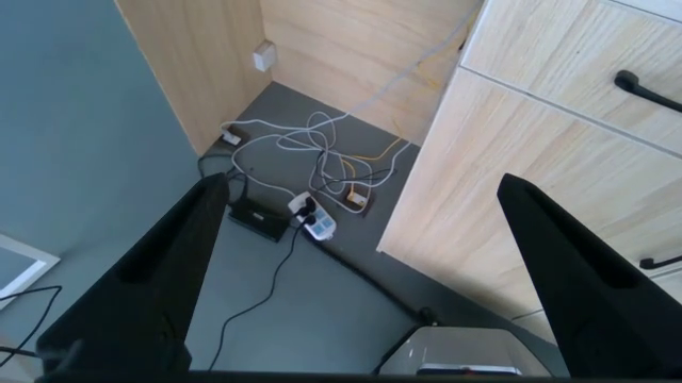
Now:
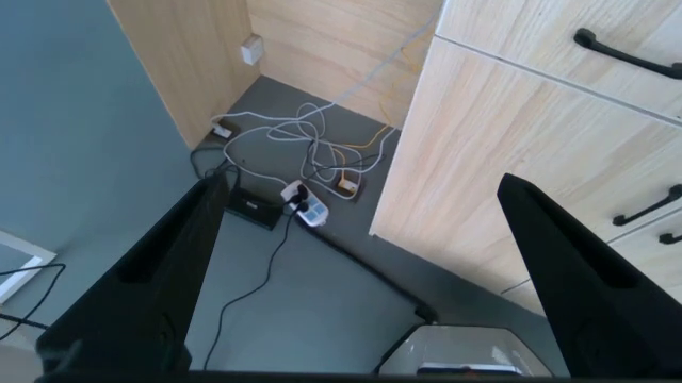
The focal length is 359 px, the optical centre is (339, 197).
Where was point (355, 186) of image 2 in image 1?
[364, 200]
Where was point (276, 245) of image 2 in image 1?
[282, 257]
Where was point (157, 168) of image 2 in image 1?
[164, 174]
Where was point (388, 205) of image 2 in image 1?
[398, 226]
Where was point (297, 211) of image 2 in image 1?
[304, 224]
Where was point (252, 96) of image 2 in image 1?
[262, 102]
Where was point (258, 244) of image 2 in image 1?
[263, 256]
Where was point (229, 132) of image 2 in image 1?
[238, 139]
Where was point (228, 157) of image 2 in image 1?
[236, 165]
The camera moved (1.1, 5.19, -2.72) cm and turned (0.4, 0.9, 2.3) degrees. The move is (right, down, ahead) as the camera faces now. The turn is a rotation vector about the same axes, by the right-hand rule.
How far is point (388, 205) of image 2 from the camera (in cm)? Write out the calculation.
Same point in image 1: (398, 226)
Lens distortion: small
Corrected for the turn = (398, 226) rotated by (-0.4, -0.9, -2.3) degrees = (393, 226)
Parallax in y = 226 - 205 = 21 px
Pixels from centre = 226 - 197 = 29 px
Depth = (focal length × move down - pixels from centre × move ahead) / parallax = (359 × 5.19 - 29 × (-2.72)) / 21 = (1863.21 - (-78.88)) / 21 = 1942.09 / 21 = 92.5 cm
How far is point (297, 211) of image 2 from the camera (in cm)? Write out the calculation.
Same point in image 1: (304, 224)
Lens distortion: small
Corrected for the turn = (304, 224) rotated by (-0.4, -0.9, -2.3) degrees = (299, 228)
Parallax in y = 228 - 211 = 17 px
Pixels from centre = 228 - 197 = 31 px
Depth = (focal length × move down - pixels from centre × move ahead) / parallax = (359 × 5.19 - 31 × (-2.72)) / 17 = (1863.21 - (-84.32)) / 17 = 1947.53 / 17 = 114.6 cm
